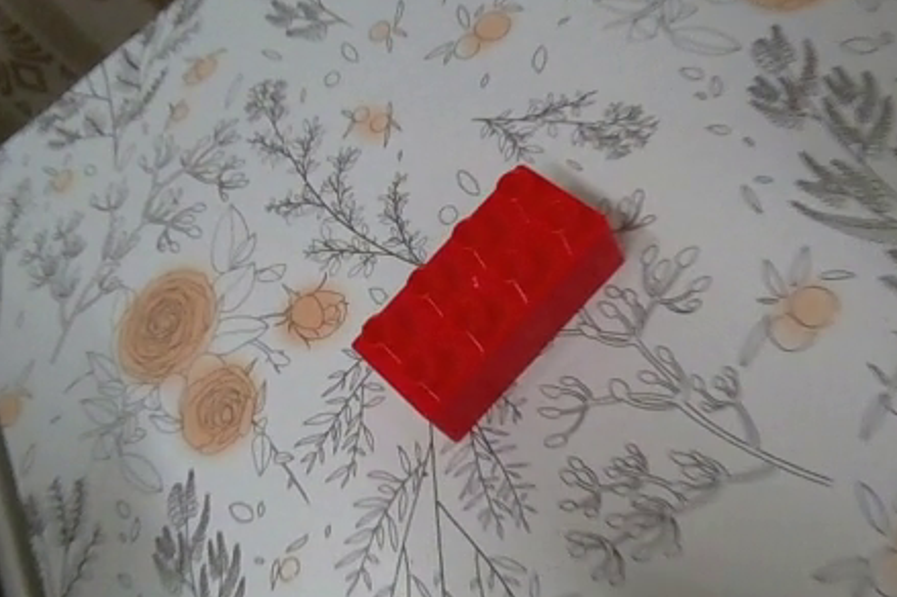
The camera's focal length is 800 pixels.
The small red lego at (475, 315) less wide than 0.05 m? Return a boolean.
true
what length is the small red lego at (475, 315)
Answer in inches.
2.4 in
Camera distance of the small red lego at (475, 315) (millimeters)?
189 mm
